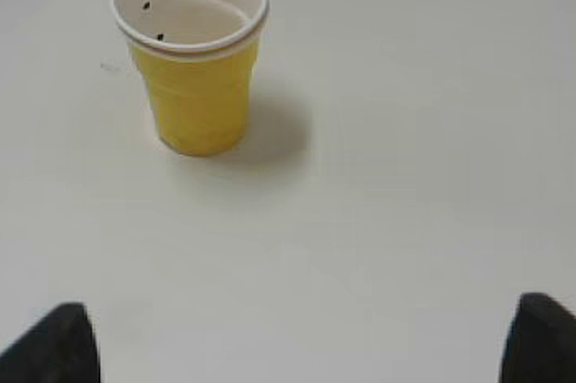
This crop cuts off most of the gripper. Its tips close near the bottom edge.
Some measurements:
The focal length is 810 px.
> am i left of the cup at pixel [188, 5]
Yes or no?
no
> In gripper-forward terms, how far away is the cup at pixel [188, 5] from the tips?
I'd say 0.296 m.
